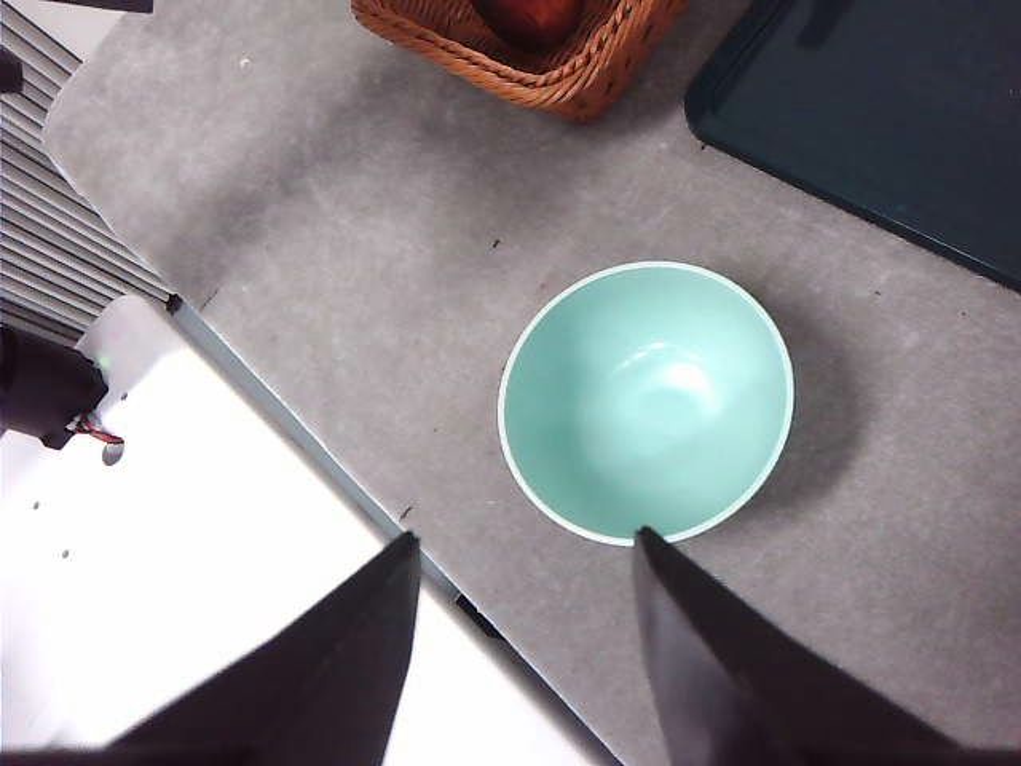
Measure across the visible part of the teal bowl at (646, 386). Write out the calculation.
Actual size ≈ 12.4 cm
Edge pixels: (499, 416), (793, 388)
Size in the image = √((793 − 499)² + (416 − 388)²) = 295 px
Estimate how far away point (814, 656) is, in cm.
8.1
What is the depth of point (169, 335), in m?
0.488
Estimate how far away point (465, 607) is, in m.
0.351
